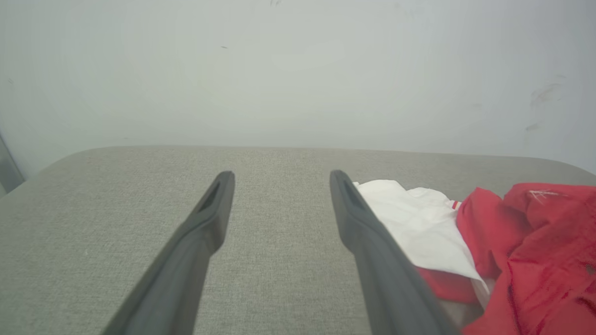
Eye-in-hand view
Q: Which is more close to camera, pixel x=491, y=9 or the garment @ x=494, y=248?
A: It looks like the garment @ x=494, y=248 is nearer.
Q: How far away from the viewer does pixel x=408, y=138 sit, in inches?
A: The depth is 26.0 inches.
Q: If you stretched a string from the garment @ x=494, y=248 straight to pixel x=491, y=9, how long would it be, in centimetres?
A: They're about 57.7 centimetres apart.
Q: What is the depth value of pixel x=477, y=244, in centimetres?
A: Depth: 22.7 centimetres.
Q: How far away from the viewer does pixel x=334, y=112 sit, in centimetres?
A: Somewhere near 60.3 centimetres.
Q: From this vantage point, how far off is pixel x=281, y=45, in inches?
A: It's about 20.3 inches away.
